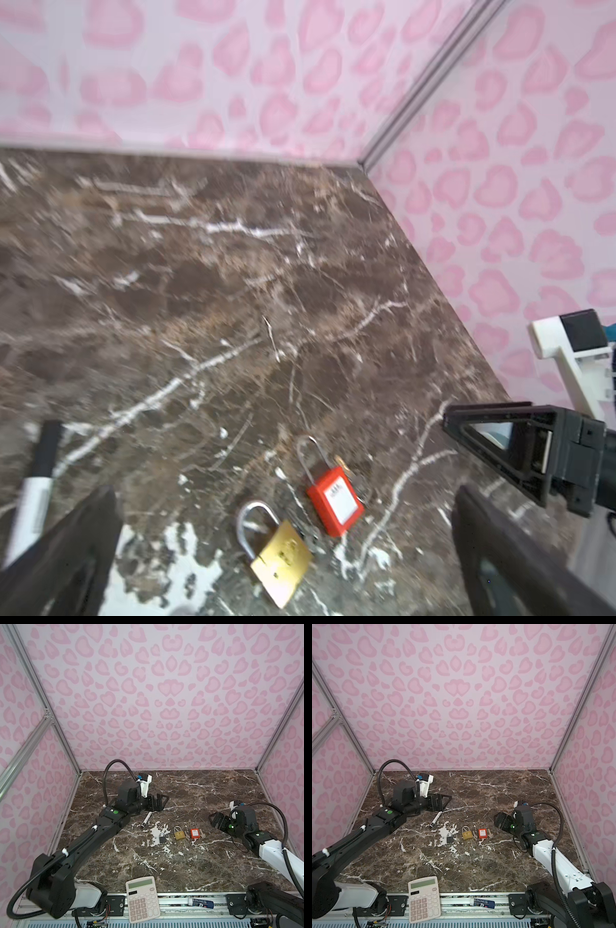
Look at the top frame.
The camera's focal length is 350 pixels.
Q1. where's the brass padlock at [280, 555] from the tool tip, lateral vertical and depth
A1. Expressed in the hand's own frame, the displacement to the brass padlock at [280, 555] is 0.2 centimetres right, 21.6 centimetres down and 11.1 centimetres forward.

